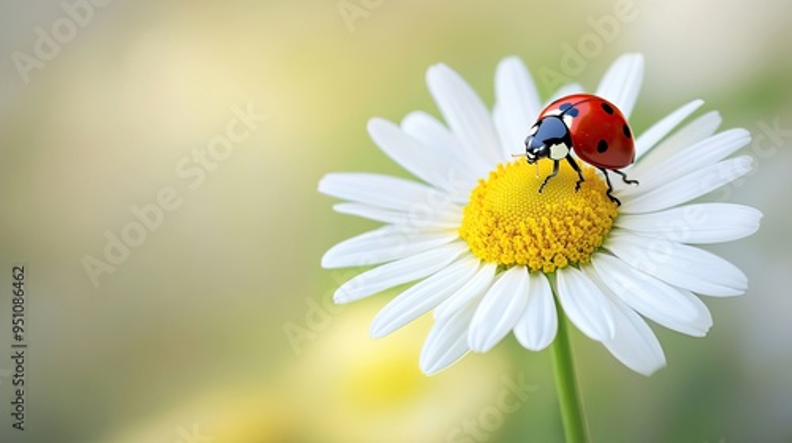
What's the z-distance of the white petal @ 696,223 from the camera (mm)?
124 millimetres.
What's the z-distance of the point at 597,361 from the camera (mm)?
173 millimetres.
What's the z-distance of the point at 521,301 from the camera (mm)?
120 millimetres.
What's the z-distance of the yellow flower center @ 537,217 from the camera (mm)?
129 millimetres.
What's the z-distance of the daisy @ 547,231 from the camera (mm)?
127 millimetres.
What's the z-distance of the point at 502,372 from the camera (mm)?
169 millimetres.
